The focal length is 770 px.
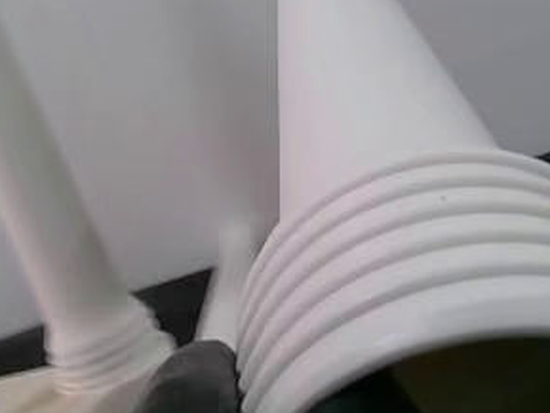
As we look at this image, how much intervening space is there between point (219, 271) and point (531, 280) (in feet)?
1.37

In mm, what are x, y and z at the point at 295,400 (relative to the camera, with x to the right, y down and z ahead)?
(2, 17, 67)

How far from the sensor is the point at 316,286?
7.3cm

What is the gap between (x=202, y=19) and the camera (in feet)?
1.54

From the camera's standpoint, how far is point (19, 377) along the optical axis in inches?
12.77

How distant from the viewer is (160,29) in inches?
18.51

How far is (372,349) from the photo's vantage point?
6.5 centimetres

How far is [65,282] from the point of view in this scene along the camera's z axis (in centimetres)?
30.9

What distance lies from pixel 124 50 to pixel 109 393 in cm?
23.8

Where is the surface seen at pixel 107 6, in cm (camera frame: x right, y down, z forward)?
(-10.1, -11.9, 46.8)

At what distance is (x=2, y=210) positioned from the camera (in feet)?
0.99

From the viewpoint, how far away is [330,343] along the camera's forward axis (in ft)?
0.22

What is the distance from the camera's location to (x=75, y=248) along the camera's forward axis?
0.31 metres

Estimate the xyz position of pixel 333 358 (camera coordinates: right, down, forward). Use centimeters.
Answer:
(0.5, 1.3, 6.6)

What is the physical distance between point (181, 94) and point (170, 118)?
1.7cm

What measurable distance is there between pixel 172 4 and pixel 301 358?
1.394ft

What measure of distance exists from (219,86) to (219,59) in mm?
16
